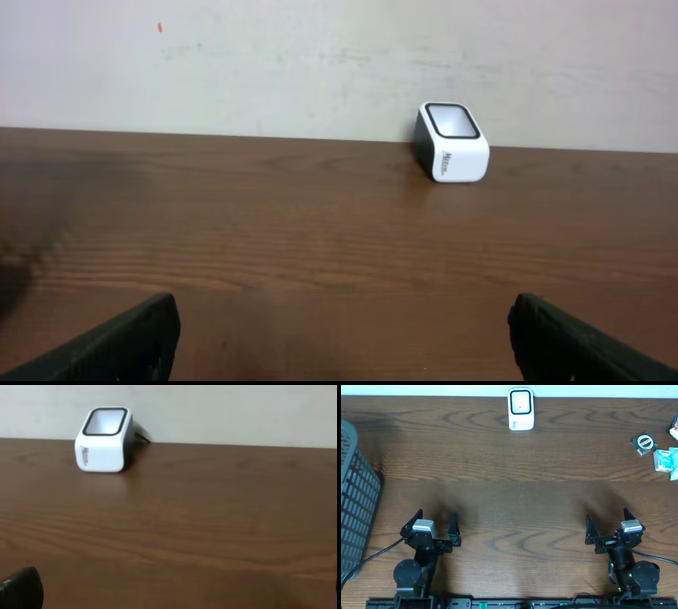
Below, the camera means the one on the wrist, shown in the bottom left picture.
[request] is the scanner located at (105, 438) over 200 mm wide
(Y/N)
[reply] N
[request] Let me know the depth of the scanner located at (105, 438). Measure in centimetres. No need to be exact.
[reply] 49
